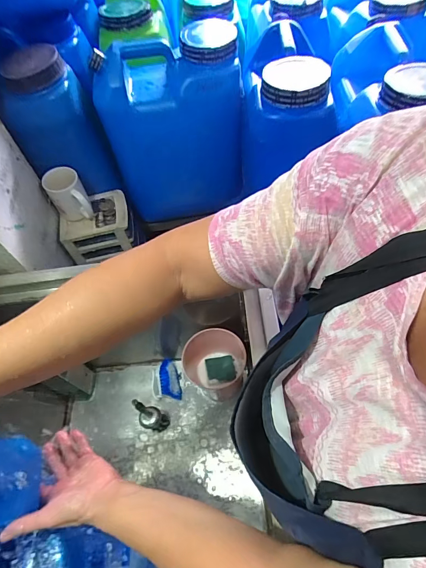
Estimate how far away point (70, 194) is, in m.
0.766
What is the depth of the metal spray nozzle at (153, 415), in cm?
82.5
